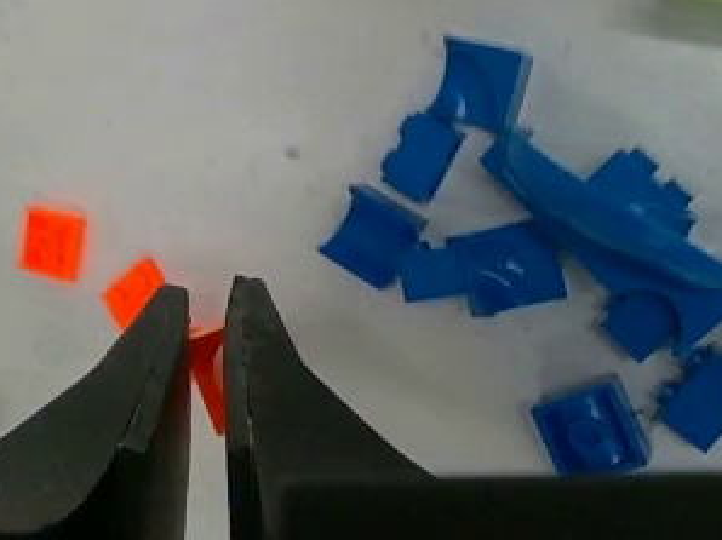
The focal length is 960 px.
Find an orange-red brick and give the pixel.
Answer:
[202, 374]

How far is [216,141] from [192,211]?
1.7 centimetres

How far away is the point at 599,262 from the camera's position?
0.17 meters

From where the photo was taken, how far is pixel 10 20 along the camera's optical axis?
0.23m

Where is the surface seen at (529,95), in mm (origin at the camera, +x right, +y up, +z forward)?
(32, 34, 187)

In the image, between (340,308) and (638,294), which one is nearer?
(638,294)

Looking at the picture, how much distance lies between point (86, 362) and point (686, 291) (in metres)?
0.14

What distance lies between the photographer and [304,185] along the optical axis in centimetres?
20.5

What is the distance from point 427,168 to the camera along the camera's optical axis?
0.19m

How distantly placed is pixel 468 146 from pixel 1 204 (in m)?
0.12

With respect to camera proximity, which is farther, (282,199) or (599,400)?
(282,199)

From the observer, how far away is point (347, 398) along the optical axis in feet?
0.68

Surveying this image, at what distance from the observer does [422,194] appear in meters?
0.19

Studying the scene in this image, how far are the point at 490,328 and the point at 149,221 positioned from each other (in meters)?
0.08

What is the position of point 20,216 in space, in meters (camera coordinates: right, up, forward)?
(-0.086, 0.013, 0.234)

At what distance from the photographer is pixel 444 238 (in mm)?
191

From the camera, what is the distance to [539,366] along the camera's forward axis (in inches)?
7.54
